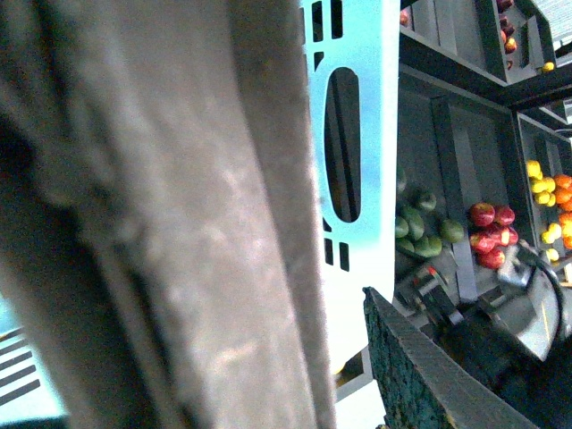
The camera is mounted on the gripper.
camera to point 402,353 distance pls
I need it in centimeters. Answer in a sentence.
Point 402,353 appears at a camera distance of 7.5 centimeters.
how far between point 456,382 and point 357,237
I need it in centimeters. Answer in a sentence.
Measured point to point, point 456,382 and point 357,237 are 18.7 centimeters apart.
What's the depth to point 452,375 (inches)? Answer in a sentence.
The distance between the lens and point 452,375 is 2.6 inches.
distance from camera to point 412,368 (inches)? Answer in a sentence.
Measured from the camera, point 412,368 is 2.8 inches away.
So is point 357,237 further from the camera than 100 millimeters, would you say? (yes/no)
yes
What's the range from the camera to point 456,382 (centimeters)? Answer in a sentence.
From the lens, point 456,382 is about 6.4 centimeters away.
